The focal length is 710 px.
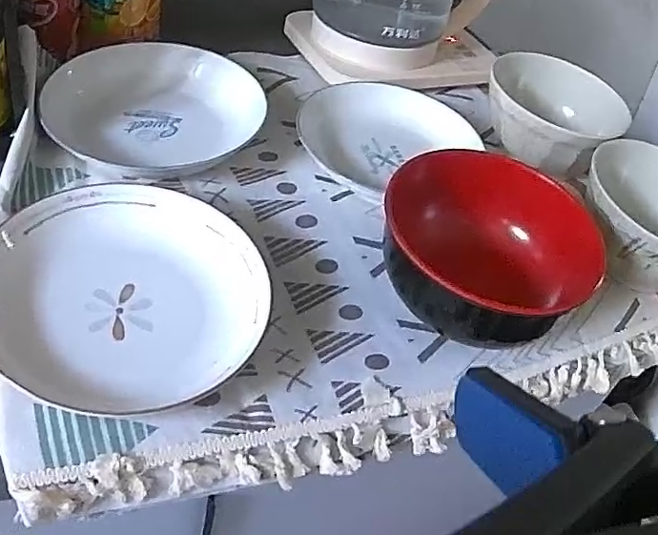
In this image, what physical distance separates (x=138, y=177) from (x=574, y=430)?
519mm

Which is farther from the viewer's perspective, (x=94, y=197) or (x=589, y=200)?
(x=589, y=200)

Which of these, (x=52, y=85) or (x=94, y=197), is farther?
(x=52, y=85)

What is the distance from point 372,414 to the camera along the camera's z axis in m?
0.472

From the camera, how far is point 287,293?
0.529 m

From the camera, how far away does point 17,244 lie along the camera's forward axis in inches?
18.91

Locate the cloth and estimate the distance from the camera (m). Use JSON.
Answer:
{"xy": [329, 330], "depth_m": 0.510}

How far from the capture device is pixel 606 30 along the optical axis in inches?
45.20

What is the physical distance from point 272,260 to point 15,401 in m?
0.225

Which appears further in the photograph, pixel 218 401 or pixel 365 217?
pixel 365 217

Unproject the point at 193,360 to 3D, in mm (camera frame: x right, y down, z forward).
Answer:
(-88, 62, 461)

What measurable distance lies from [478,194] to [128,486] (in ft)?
1.146

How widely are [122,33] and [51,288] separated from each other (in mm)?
320

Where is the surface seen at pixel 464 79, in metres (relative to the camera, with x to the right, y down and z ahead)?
(0.159, -0.210, 0.782)

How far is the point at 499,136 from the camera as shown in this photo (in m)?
0.689

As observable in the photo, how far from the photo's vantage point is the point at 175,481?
416 mm

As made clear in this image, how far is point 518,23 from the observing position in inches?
41.07

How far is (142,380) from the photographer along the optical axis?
1.459 feet
